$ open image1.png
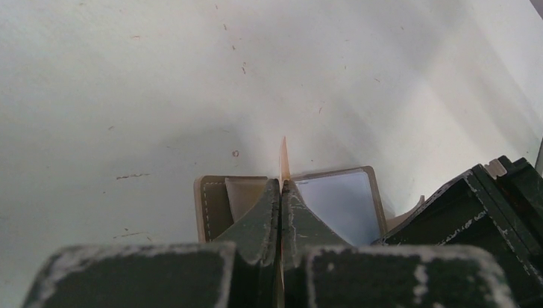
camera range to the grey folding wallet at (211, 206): 176 mm
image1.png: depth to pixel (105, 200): 158 mm
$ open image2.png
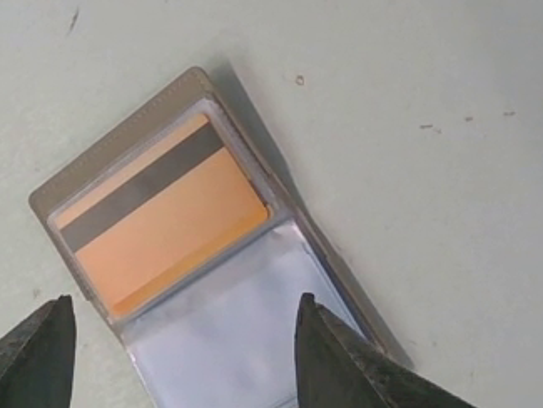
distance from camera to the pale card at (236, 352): 308 mm
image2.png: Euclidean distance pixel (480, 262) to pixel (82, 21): 212 mm
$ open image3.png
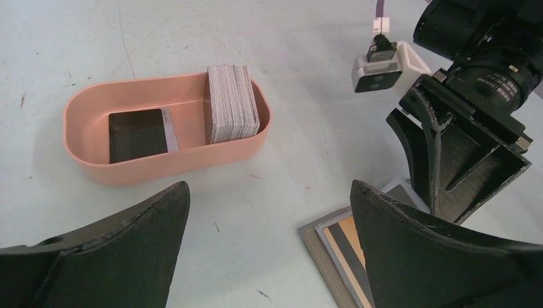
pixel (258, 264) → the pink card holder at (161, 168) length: 124 mm
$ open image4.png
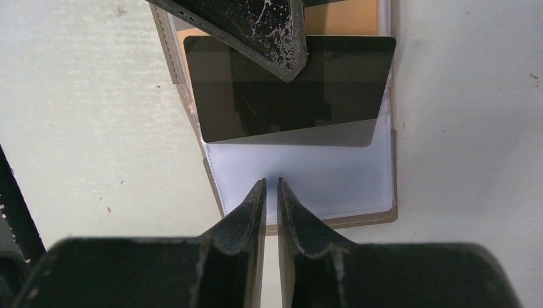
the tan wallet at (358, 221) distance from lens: 164 mm
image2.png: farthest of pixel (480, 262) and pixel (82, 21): Pixel (82, 21)
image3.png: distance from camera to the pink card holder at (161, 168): 253 mm
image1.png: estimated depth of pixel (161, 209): 168 mm
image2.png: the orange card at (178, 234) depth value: 312 mm
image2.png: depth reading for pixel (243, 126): 323 mm
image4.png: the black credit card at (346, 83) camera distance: 122 mm
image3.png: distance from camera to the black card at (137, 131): 289 mm
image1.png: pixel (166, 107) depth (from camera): 182 mm
